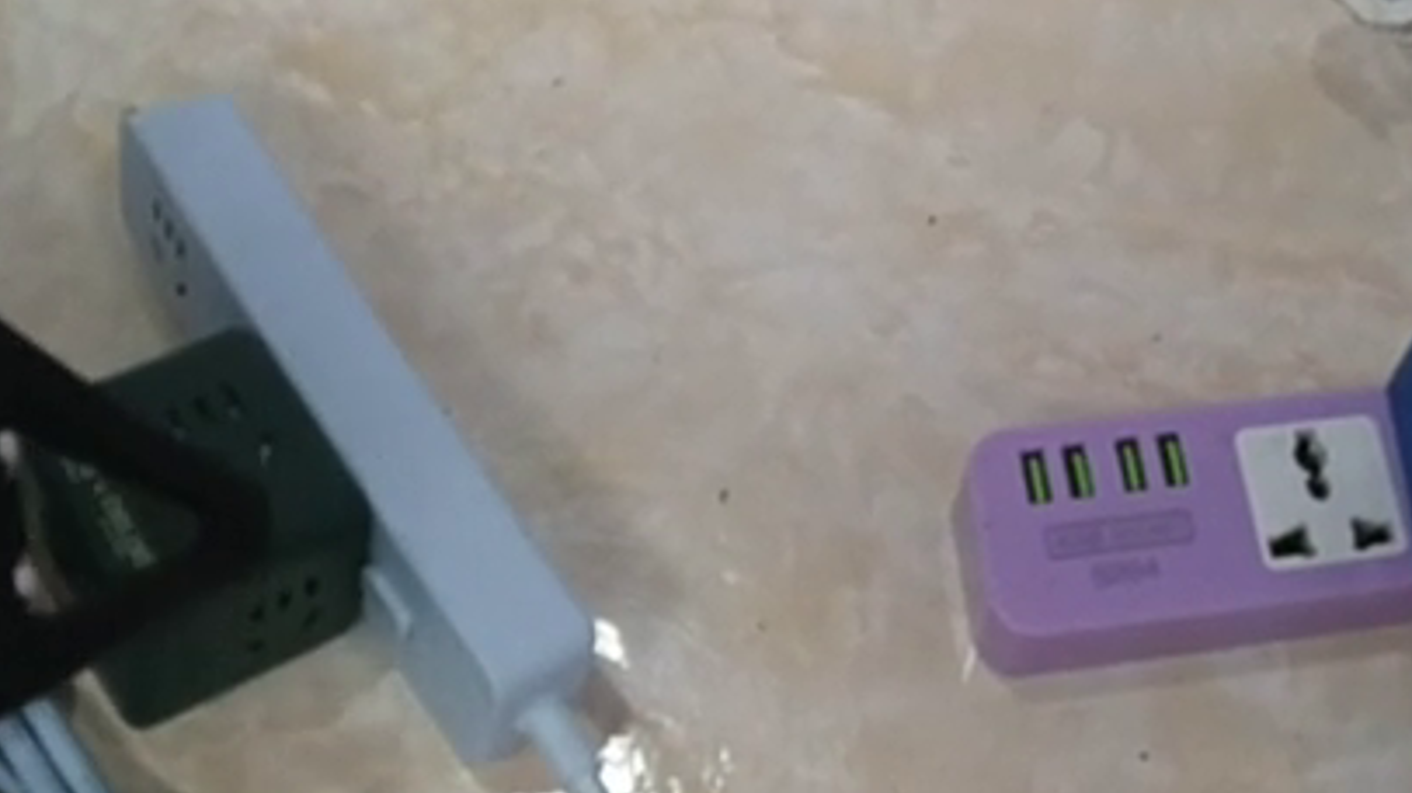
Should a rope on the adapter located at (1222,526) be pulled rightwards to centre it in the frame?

no

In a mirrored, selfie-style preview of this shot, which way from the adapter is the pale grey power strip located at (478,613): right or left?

right

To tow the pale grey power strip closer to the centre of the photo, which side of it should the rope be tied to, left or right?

right

